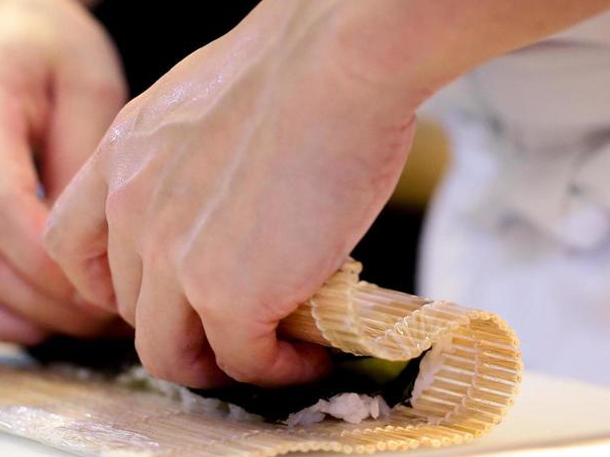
What distance is the nori seaweed sheet @ (248, 392) from the camera at in cm? Answer: 82.9
What distance is pixel (333, 323) from the camera at in cm? Answer: 76.6
What distance is pixel (26, 18) from the camera at in cm? Answer: 96.5
What distance is pixel (244, 224) from the camera at in cm? Answer: 74.0
What distance is pixel (601, 147) from the camera at in cm? Answer: 92.7
